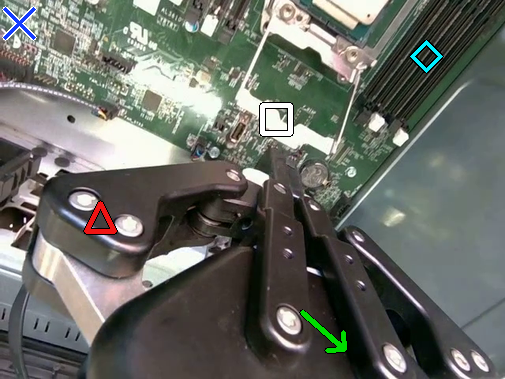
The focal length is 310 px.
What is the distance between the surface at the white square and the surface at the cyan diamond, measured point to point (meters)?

They're about 0.108 m apart.

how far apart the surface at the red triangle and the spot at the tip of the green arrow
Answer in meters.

approx 0.063 m

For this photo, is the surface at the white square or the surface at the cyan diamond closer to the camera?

Should be the surface at the white square.

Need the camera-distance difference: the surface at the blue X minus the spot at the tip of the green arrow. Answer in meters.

My estimate is 0.107 m.

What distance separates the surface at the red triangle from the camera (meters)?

It's roughly 0.068 m from the lens.

